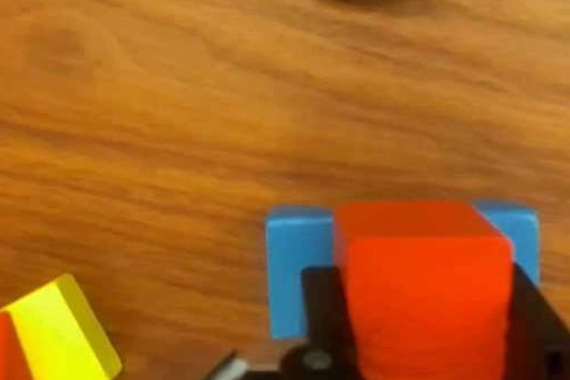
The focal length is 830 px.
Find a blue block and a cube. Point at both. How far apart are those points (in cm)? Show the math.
Blue block: at (300, 222), depth ≈ 17.7 cm
Cube: at (420, 250), depth ≈ 14.5 cm
Difference in the image plane ≈ 2.1 cm
Depth difference = 17.7 - 14.5 = 3.2 cm
Distance = √(difference in the image plane² + depth difference²) = √(2.1² + 3.2²) = 3.8 cm
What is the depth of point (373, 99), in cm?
20.2
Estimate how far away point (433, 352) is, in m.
0.151
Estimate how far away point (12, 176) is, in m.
0.211
